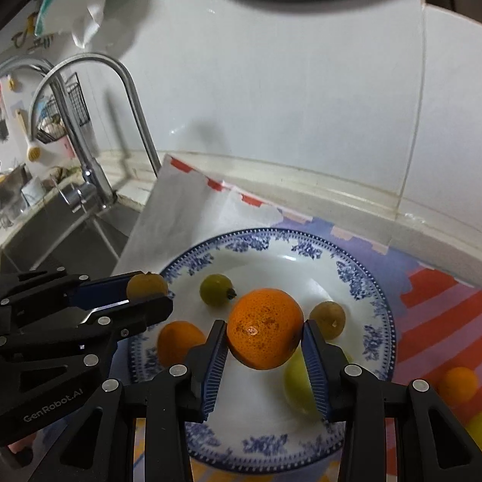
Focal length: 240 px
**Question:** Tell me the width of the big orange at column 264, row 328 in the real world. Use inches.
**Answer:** About 1.4 in.

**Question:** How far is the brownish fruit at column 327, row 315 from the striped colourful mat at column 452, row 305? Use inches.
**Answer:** It comes to 5.4 in.

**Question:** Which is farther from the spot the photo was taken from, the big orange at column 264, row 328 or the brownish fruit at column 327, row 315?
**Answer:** The farther one is the brownish fruit.

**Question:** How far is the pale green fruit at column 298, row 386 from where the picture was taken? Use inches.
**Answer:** It's 4.7 in away.

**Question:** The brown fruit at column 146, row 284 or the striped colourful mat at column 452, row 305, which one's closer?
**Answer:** The brown fruit is in front.

